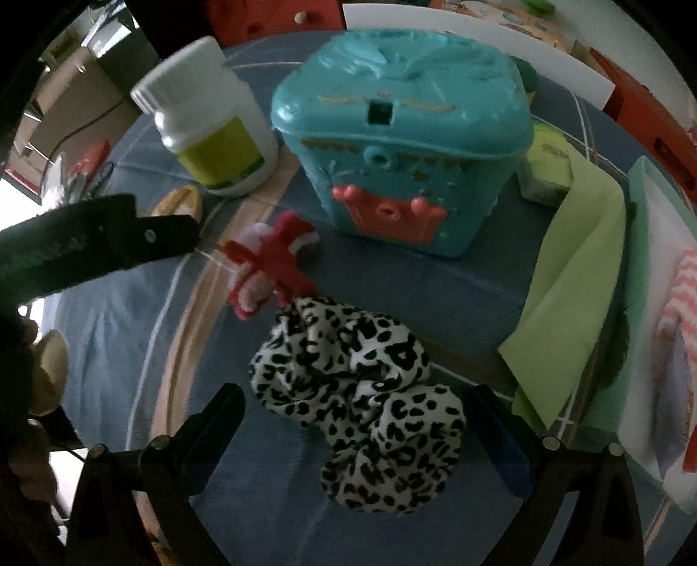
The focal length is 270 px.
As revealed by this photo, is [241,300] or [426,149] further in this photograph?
[241,300]

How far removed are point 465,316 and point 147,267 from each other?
0.168m

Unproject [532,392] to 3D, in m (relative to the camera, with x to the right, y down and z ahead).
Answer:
(0.072, 0.035, 0.087)

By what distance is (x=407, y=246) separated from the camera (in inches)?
4.21

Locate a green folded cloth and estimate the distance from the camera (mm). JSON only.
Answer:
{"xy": [571, 279], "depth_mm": 92}

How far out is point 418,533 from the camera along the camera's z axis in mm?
78

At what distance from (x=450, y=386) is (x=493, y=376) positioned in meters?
0.018

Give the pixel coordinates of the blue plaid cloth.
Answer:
(109, 331)

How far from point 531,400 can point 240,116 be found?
0.183 meters

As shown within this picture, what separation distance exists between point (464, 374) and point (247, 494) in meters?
0.104

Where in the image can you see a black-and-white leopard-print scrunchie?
(366, 401)

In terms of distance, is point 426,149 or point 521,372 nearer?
point 426,149

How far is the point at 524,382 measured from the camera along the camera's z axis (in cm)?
8.8

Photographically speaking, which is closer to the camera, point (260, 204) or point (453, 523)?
point (453, 523)

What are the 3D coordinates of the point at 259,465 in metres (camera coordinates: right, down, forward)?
(-0.038, 0.065, 0.092)

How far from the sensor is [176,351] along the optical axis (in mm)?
107

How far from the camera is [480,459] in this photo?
84 millimetres

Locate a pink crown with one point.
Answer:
(392, 222)

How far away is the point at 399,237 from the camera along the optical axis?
0.102 meters

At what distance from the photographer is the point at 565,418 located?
0.081m

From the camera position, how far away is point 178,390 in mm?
103
